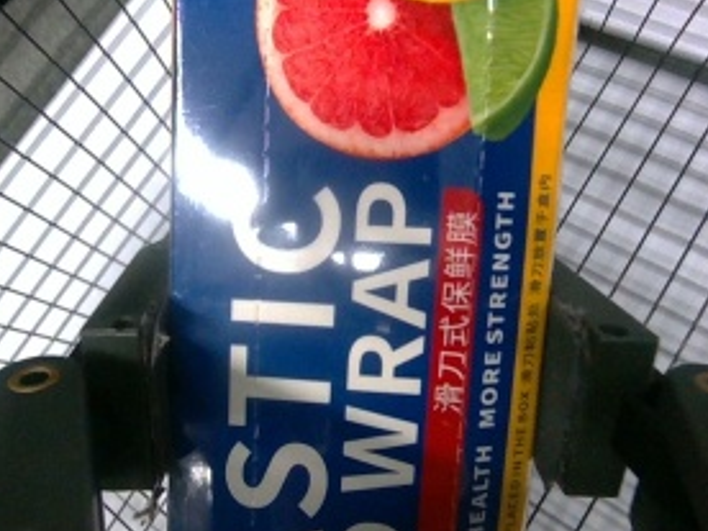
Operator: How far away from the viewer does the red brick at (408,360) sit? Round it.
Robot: Not visible.
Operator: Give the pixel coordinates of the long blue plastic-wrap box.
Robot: (357,268)
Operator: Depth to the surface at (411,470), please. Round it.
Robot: 7 centimeters.
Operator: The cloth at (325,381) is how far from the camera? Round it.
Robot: Cloth not found.
